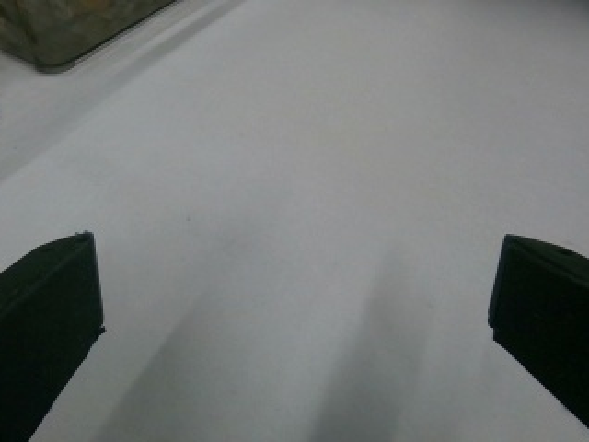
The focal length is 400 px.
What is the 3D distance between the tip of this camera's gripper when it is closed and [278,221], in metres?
0.039

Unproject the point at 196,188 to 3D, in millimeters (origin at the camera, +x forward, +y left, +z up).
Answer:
(154, 39, 13)

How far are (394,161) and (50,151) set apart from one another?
0.480 ft

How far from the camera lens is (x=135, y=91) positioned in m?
0.183

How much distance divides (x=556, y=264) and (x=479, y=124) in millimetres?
158

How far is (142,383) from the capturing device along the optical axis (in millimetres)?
108

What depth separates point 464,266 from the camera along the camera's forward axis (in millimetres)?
155

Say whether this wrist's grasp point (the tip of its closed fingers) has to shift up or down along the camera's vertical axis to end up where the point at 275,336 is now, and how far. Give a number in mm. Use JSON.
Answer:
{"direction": "down", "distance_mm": 28}

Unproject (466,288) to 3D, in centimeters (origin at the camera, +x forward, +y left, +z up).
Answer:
(14.9, -6.1, -2.4)

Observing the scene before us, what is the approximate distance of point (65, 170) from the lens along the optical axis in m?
0.148

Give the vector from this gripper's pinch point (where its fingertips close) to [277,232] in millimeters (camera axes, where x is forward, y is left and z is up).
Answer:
(34, 6, 3)

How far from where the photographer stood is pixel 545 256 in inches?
3.01

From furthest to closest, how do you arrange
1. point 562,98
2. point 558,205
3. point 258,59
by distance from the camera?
point 562,98, point 258,59, point 558,205

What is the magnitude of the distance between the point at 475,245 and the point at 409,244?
2.7 cm

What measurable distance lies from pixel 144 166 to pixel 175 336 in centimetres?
7.3

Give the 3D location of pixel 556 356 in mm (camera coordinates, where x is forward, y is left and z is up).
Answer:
(74, -46, -24)

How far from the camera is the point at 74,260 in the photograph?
71mm

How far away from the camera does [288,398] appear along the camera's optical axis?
0.114 metres

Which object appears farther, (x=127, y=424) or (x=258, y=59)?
(x=258, y=59)

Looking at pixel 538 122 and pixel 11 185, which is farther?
pixel 538 122

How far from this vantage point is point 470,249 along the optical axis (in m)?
0.160

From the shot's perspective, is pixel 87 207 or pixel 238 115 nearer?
pixel 87 207

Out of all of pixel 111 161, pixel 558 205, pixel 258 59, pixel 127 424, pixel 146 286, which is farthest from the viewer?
pixel 258 59

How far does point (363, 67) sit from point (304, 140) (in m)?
0.077

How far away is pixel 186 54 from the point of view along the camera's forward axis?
209 mm

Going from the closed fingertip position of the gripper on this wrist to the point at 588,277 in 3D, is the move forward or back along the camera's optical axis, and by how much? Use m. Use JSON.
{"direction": "back", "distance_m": 0.044}

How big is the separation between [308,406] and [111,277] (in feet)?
0.240
